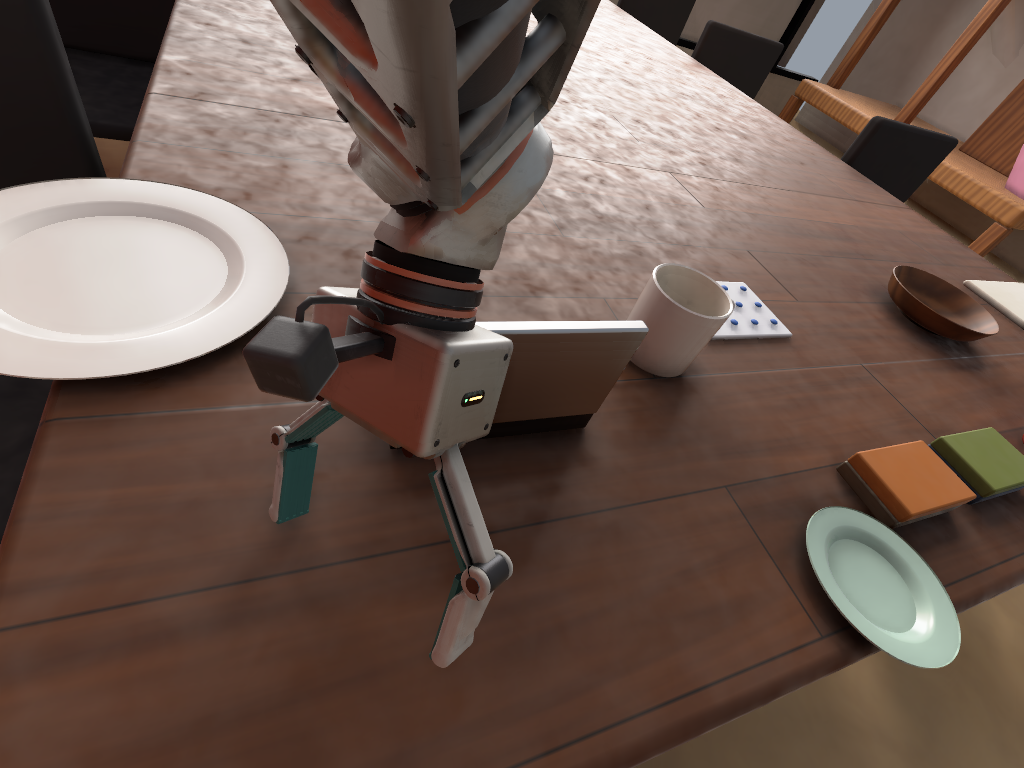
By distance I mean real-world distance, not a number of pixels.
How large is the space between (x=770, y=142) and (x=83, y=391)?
1.85 metres

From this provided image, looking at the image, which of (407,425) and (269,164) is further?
(269,164)

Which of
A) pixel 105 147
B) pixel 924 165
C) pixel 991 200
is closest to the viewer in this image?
pixel 924 165

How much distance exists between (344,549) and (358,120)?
0.956 feet

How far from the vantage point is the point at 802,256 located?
0.99m

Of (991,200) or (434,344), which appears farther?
(991,200)

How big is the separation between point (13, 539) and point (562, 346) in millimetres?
380

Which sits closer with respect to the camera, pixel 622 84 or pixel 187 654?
pixel 187 654

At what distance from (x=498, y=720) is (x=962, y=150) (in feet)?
19.82

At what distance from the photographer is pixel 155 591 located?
307 mm

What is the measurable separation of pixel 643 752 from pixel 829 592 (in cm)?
22.9

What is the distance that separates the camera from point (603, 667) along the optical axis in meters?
0.35

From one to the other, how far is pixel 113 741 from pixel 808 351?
85.3 cm

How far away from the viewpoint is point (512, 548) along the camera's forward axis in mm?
393

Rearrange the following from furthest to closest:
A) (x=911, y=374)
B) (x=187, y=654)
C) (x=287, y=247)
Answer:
(x=911, y=374) > (x=287, y=247) > (x=187, y=654)

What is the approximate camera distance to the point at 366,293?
9.41 inches

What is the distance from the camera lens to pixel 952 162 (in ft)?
12.26

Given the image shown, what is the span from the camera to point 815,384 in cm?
68.2

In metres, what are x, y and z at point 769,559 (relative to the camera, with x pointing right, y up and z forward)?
(0.242, -0.165, 0.457)

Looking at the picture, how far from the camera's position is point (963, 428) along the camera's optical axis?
0.71 metres

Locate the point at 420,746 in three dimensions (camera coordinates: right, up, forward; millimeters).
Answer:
(-55, -218, 292)

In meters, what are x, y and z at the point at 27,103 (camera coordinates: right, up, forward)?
(-0.610, 0.353, 0.611)

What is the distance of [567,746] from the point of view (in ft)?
1.03
